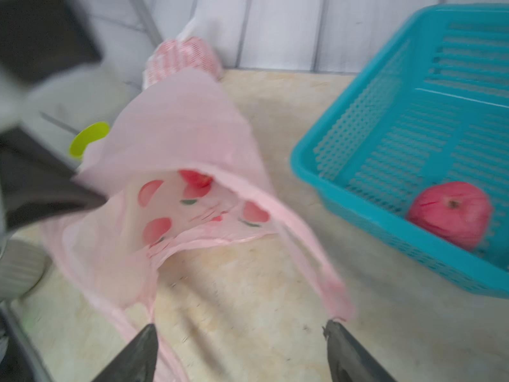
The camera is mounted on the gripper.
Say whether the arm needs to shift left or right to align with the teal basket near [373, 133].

It's right for the teal basket.

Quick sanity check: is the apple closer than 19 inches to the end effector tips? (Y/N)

Y

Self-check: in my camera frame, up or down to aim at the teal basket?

Shift up.

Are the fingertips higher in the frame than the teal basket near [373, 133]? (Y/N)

N.

